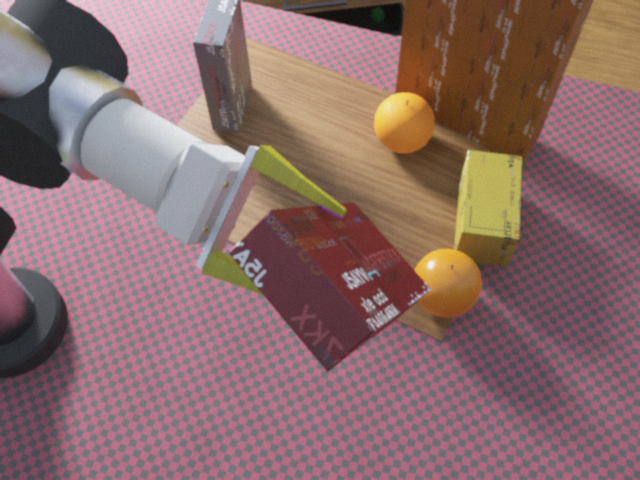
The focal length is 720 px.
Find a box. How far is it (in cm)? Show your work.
Location: (329, 277)
Edge pixels: (278, 209), (379, 331)
Size in pixels = sqrt((379 - 278)^2 + (331 - 209)^2) = 158 px
Physical size: about 8.9 cm
Distance from the camera = focal length * physical size / size in pixels = 720 * 8.9 / 158 = 40.6 cm
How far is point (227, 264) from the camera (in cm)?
49.1
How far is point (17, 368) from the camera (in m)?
0.806
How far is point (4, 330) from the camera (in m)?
0.785
